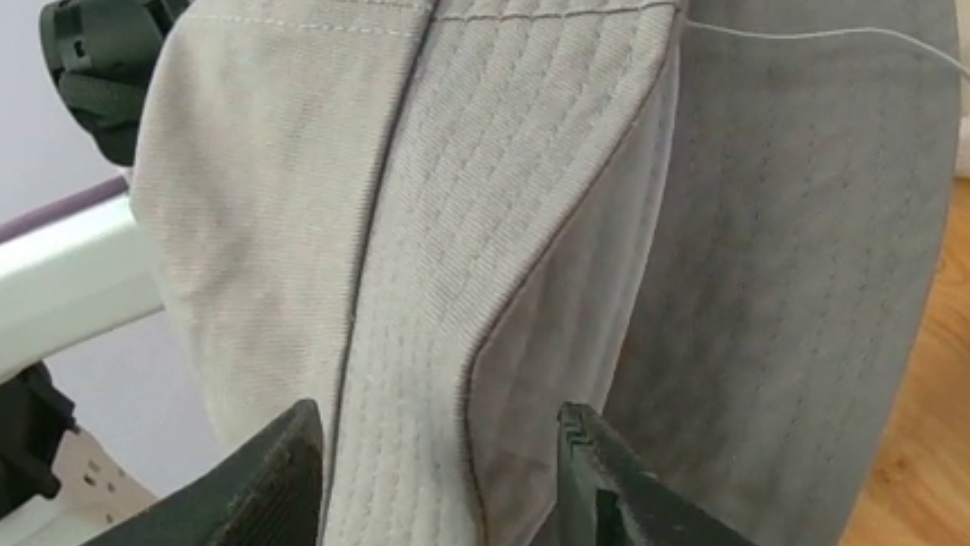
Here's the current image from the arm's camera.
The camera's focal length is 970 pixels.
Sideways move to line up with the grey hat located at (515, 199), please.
right: 0.4 inches
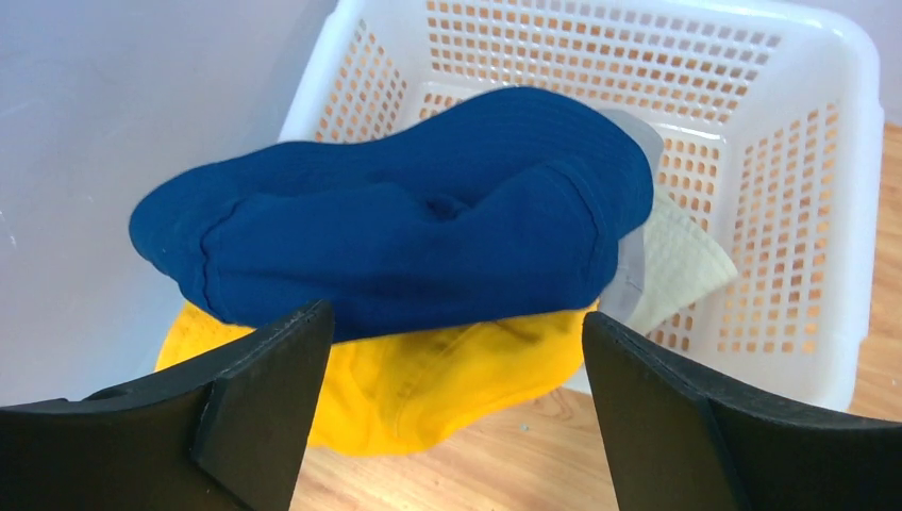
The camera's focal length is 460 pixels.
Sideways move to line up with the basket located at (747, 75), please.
right: 8.0 inches
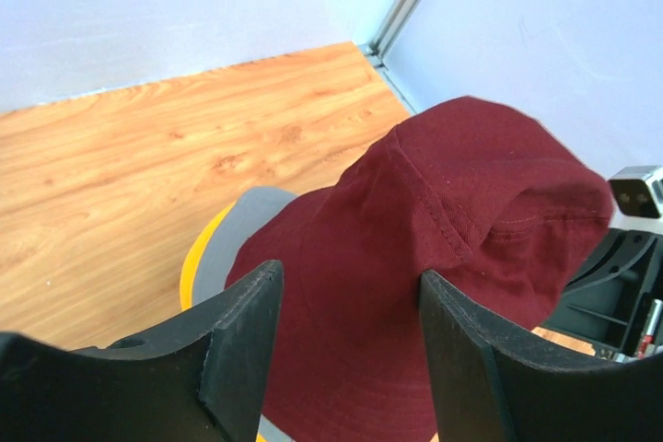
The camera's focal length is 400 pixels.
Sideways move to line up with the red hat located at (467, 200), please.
right: 1.7 inches
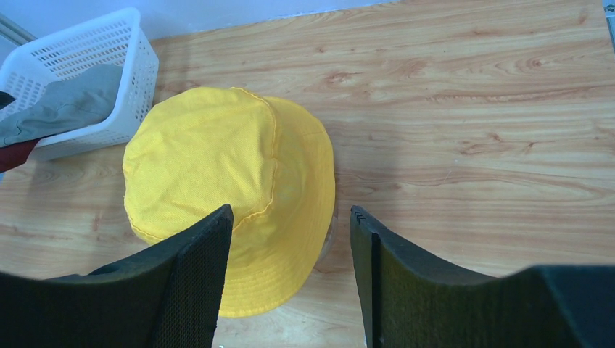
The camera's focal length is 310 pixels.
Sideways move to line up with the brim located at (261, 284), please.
left: 1.4 inches
